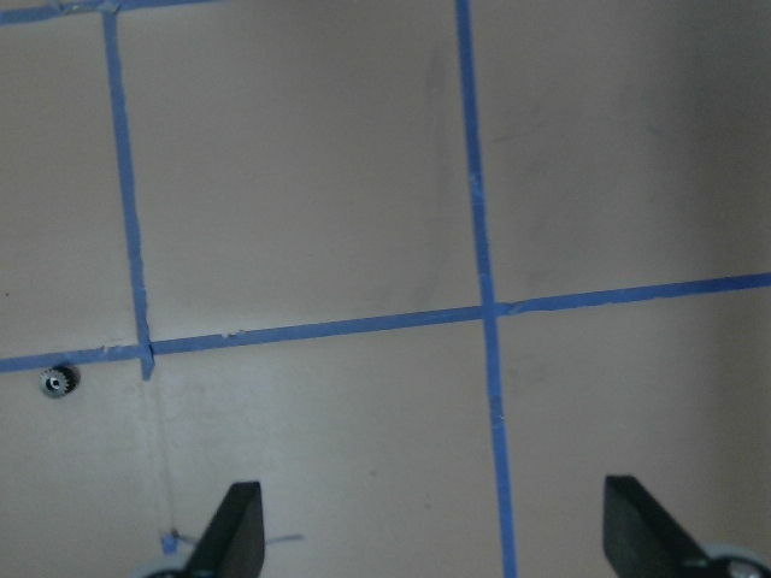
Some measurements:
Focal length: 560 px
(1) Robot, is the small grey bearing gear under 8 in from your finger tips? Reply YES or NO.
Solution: NO
